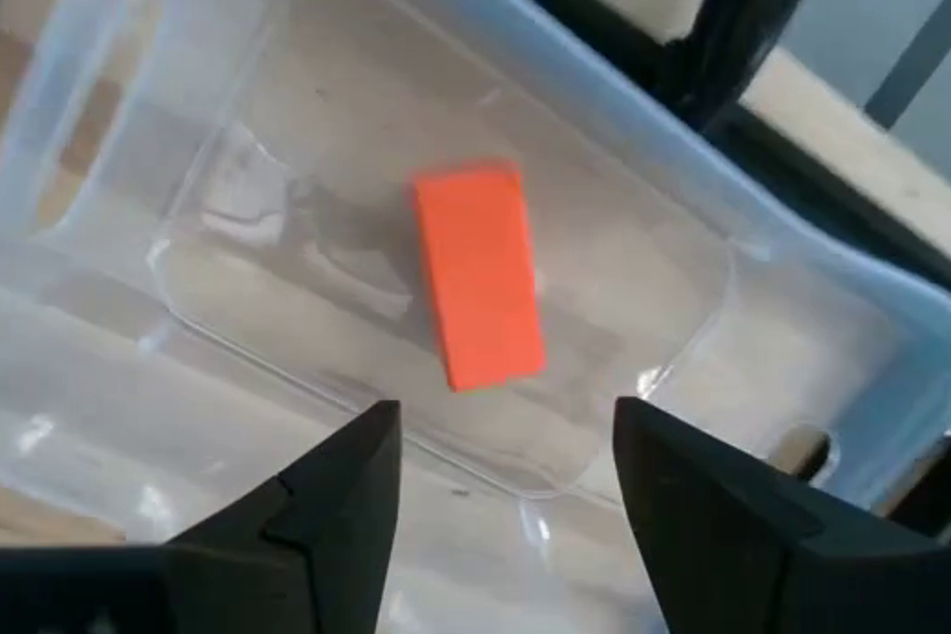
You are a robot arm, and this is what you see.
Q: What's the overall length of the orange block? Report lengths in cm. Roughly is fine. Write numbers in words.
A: Six centimetres.
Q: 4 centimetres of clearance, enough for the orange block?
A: Yes.
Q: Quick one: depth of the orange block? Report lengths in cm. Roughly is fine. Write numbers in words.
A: Sixteen centimetres.
